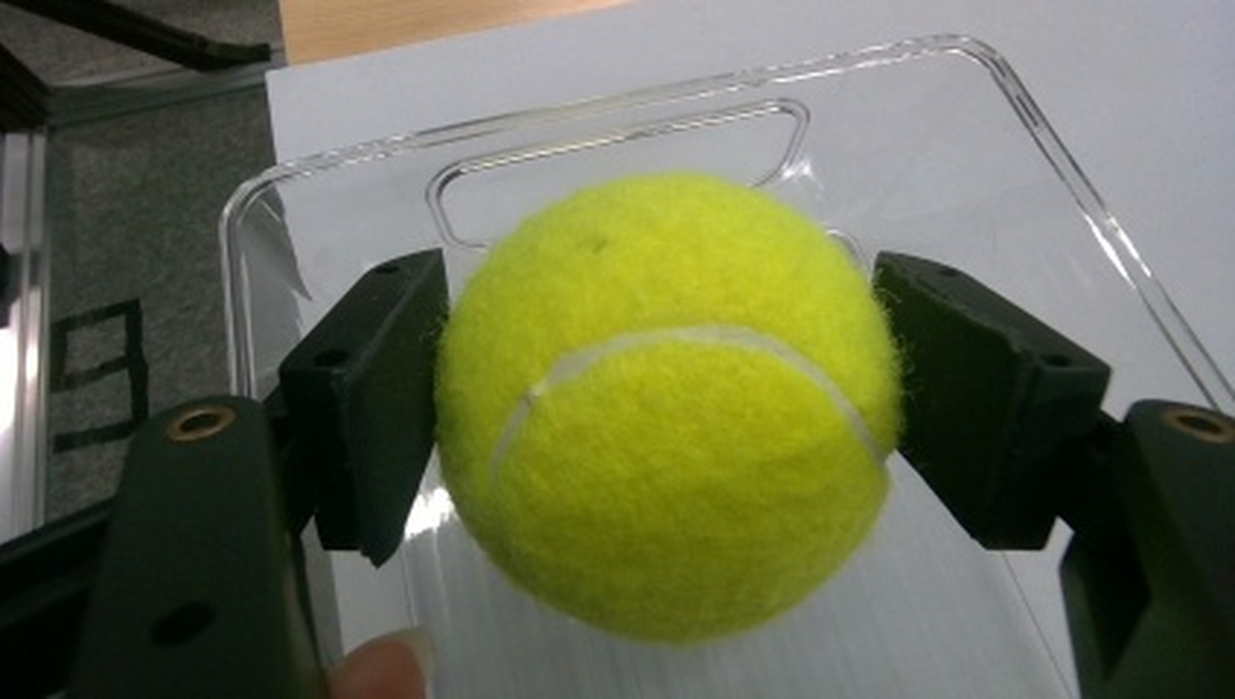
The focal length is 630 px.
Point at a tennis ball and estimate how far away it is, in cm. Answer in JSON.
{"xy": [671, 377], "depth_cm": 7.6}
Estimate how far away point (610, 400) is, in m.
0.078
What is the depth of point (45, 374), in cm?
86.9
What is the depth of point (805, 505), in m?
0.081
